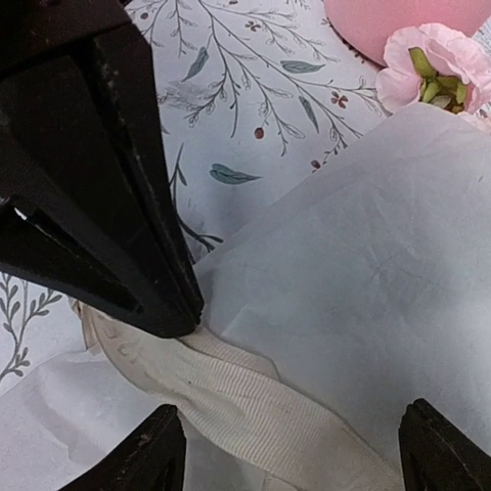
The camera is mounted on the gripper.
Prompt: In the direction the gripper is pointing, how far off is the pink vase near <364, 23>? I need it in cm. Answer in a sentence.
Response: The axial distance from the jaws to the pink vase near <364, 23> is 20.2 cm.

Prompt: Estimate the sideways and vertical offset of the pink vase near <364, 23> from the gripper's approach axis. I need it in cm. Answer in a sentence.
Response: To line the gripper up with the pink vase near <364, 23> in its own frame, it should move 5.5 cm to the right and 14.1 cm up.

